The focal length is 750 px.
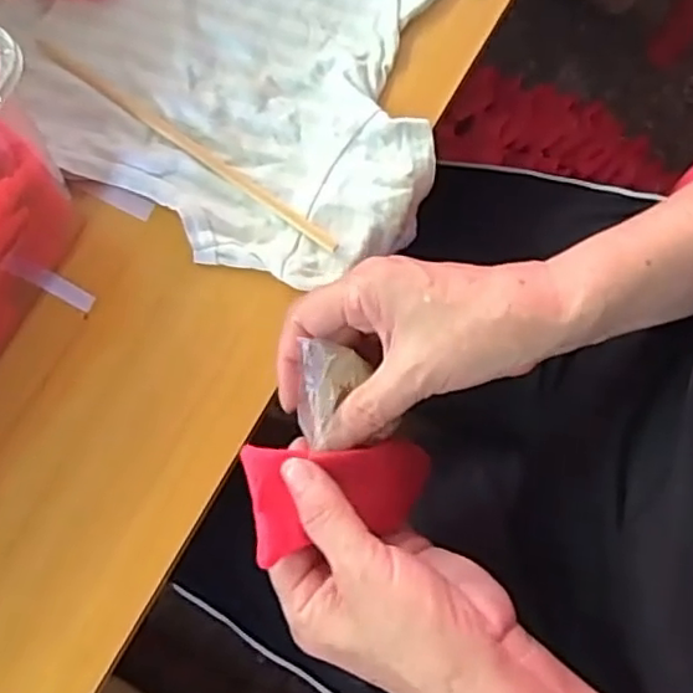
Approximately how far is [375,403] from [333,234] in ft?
0.41

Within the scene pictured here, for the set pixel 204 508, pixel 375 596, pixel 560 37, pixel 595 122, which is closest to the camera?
pixel 375 596

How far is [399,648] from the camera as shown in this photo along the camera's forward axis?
0.993 ft

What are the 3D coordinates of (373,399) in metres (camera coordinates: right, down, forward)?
(0.012, 0.023, 0.335)

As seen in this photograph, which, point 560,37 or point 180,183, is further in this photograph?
point 560,37

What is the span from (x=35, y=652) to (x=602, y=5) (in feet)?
3.40

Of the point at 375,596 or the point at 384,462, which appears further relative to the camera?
the point at 384,462

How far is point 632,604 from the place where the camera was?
1.069ft

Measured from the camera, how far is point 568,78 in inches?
39.15

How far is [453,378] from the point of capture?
0.33 metres

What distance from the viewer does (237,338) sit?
1.351ft

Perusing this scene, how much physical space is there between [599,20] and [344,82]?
2.466 ft

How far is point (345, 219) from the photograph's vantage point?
421 mm

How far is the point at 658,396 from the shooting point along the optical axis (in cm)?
33.8

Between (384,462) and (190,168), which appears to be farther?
(190,168)

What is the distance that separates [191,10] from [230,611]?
0.36 meters

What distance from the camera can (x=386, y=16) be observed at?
0.45 metres

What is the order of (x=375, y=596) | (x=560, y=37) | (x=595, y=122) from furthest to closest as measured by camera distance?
(x=560, y=37) → (x=595, y=122) → (x=375, y=596)

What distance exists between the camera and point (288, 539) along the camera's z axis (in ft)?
1.10

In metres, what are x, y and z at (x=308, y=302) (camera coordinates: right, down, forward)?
(-0.017, -0.020, 0.342)

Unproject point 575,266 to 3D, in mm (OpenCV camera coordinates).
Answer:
(102, -36, 330)

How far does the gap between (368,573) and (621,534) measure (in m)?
0.12

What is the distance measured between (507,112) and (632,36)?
0.30 meters
